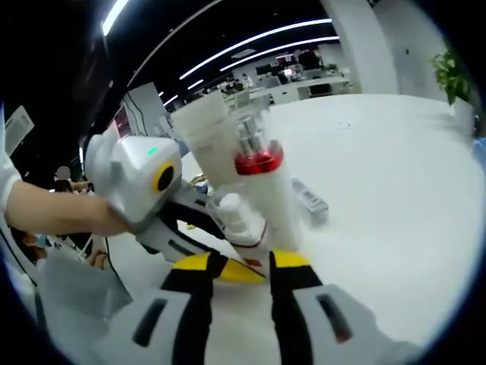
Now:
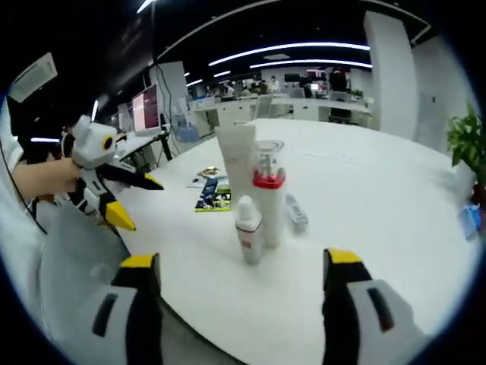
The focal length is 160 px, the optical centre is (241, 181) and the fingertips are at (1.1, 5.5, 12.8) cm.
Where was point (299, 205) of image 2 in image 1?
[311, 189]
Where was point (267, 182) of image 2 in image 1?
[257, 163]
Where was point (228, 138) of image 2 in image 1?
[192, 120]
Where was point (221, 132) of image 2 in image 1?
[183, 116]
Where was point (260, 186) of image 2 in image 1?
[249, 173]
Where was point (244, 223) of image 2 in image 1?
[241, 236]
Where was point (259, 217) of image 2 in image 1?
[260, 220]
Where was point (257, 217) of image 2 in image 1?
[256, 221]
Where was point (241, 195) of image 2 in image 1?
[223, 194]
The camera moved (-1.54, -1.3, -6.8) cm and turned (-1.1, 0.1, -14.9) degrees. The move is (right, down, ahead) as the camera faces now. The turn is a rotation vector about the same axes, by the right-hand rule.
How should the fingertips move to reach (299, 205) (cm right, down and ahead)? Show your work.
Match in image 1: (311, 189)
Lens distortion: small
Without the rotation = (311, 189) rotated by (1.1, -0.1, 14.9) degrees = (307, 204)
Disparity in x = 307 - 299 = 8 px, too small to triangulate
Estimated depth ~ 31.9 cm
Right of the camera ~ 12.4 cm
Down from the camera ~ 5.0 cm
Offset = (right, down, depth) - fingertips = (12.4, 5.0, 31.9) - (1.1, 5.5, 12.8) = (11.3, -0.5, 19.1) cm
Between the fingers? no
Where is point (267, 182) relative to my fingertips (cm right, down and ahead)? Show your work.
Match in image 1: (257, 163)
Lens distortion: small
Without the rotation = (257, 163) rotated by (1.1, -0.1, 14.9) degrees = (261, 165)
Disparity in y = 165 - 182 = -17 px
Pixels from centre = 165 - 181 = -16 px
Depth = (focal length * move down - pixels from centre * move ahead) / disparity = (160 * (-1.3) - (-16) * (-6.8)) / (-17) = (-208 - 108.8) / (-17) = -316.8 / (-17) = 18.6 cm
Right of the camera = (x - centre x) * depth / focal length = (267 - 241) * 18.6 / 160 = 3.0 cm
Down from the camera = (y - centre y) * depth / focal length = (182 - 181) * 18.6 / 160 = 0.1 cm
Offset = (right, down, depth) - fingertips = (3.0, 0.1, 18.6) - (1.1, 5.5, 12.8) = (1.9, -5.4, 5.8) cm
Between the fingers? no
